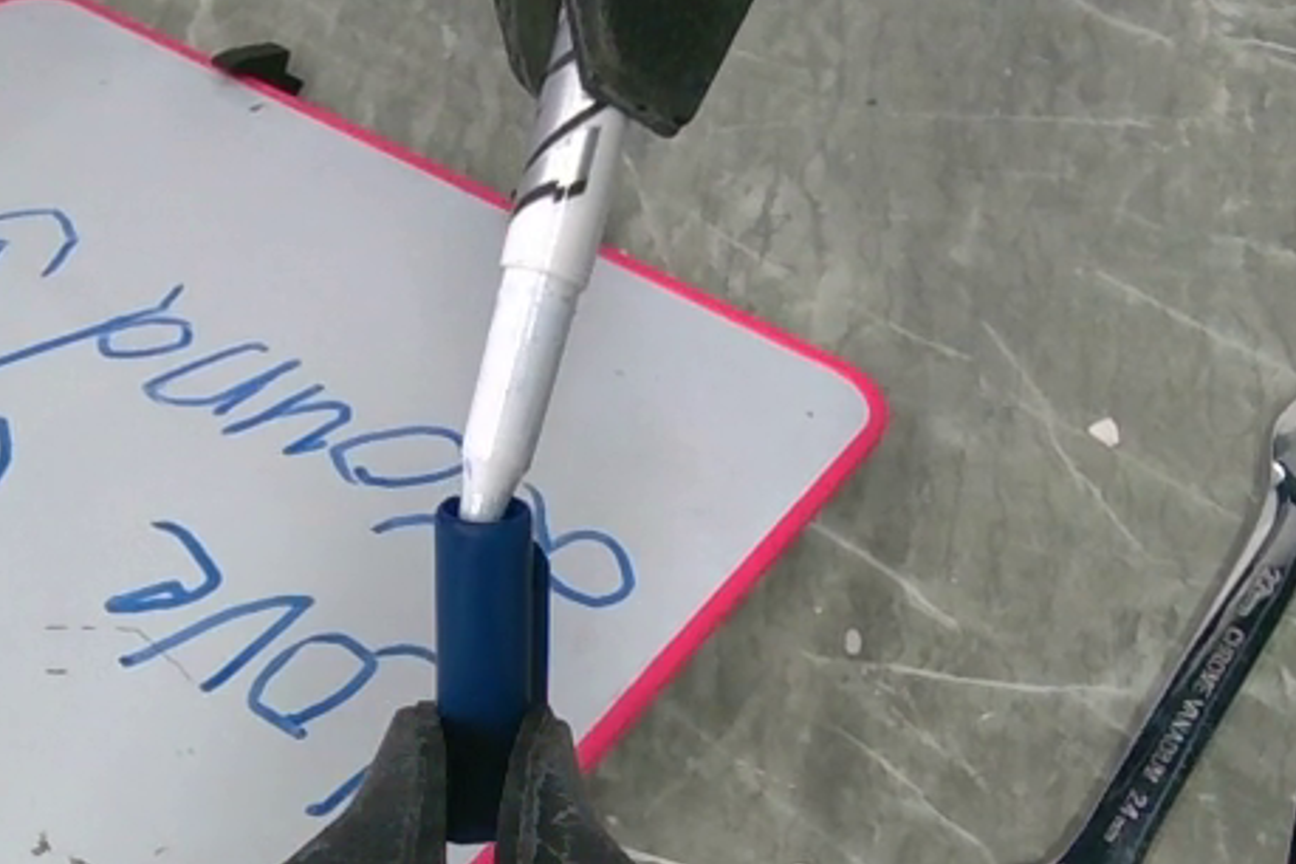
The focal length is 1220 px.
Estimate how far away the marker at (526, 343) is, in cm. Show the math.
Actual size: about 4.6 cm
Edges: (483, 522), (588, 94)
Size in pixels = sqrt((588 - 483)^2 + (522 - 94)^2) = 441 px
Depth = focal length * actual size / size in pixels = 1220 * 4.6 / 441 = 12.7 cm
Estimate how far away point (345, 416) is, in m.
0.356
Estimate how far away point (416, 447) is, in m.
0.351
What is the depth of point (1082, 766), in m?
0.366
